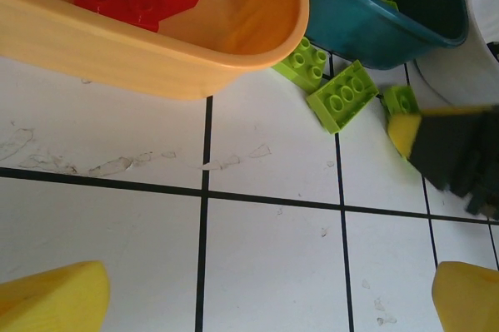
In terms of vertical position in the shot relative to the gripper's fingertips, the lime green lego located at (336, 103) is further up.
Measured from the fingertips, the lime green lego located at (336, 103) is 17.1 cm away.
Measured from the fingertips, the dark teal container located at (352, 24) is 18.1 cm away.
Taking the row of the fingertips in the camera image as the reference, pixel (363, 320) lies below it.
